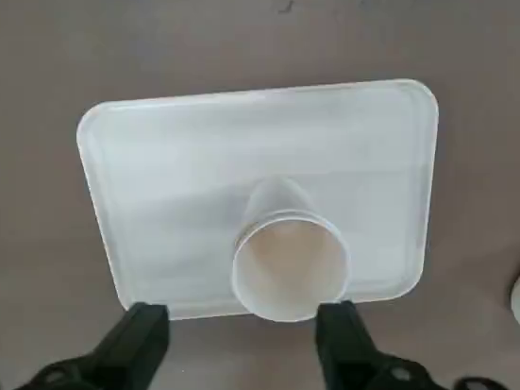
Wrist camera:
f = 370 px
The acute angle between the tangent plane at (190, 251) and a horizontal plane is 0 deg.
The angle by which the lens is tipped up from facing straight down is 21 deg.
